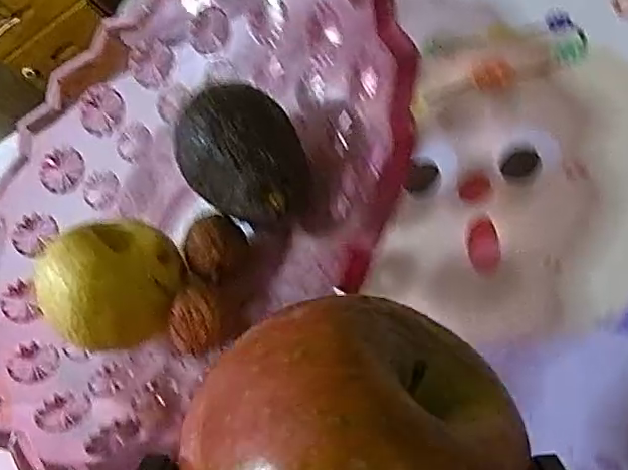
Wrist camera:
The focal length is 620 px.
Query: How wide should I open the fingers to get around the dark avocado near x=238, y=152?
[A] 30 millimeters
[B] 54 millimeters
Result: [B] 54 millimeters
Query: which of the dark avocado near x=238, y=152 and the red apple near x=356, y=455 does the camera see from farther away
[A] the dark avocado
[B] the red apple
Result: [A] the dark avocado
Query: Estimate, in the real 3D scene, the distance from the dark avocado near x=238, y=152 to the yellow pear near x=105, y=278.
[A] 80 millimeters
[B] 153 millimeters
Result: [A] 80 millimeters
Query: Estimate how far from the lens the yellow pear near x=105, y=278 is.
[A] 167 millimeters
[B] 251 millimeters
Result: [B] 251 millimeters
